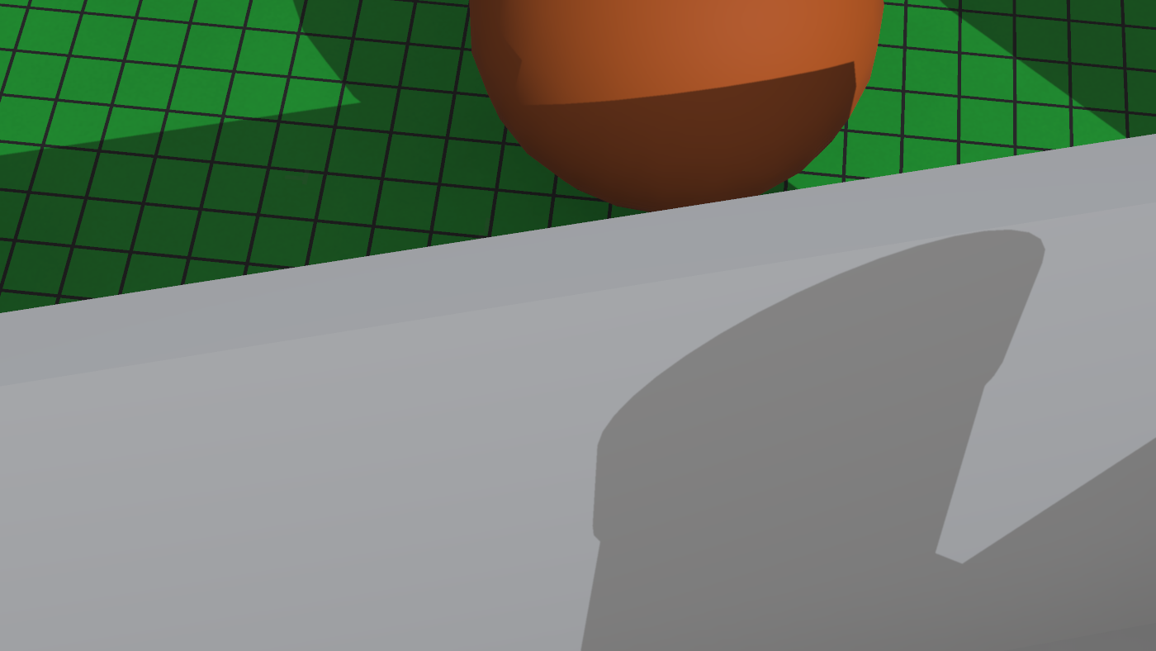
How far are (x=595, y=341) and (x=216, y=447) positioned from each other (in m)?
0.038

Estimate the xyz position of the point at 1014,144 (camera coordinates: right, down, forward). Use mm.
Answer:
(74, -31, 344)

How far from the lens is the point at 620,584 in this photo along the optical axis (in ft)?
0.804

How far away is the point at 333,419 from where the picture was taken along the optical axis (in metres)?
0.197

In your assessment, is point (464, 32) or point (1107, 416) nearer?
point (1107, 416)

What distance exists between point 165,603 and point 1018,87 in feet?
0.618

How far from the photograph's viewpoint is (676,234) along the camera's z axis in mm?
189

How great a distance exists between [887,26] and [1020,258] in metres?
0.166

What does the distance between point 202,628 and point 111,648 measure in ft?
0.034

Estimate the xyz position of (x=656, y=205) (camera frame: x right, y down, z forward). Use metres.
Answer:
(0.012, -0.018, 0.312)

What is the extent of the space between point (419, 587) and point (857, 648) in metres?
0.075

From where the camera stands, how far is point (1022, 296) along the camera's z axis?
0.665ft

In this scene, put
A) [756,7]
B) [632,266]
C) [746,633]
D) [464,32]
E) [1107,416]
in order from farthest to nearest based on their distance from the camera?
1. [464,32]
2. [756,7]
3. [746,633]
4. [1107,416]
5. [632,266]

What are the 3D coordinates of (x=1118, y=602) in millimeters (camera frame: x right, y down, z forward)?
(76, 39, 286)

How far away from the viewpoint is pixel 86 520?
204 mm

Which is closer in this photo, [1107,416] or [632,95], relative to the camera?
[1107,416]

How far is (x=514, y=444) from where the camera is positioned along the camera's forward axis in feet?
0.684

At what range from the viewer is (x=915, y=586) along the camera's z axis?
0.265 m

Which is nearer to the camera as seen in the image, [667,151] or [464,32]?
[667,151]

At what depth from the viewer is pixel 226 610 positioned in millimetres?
229

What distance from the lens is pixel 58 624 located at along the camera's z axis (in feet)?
0.733

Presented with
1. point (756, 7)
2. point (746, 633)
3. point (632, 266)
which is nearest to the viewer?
point (632, 266)
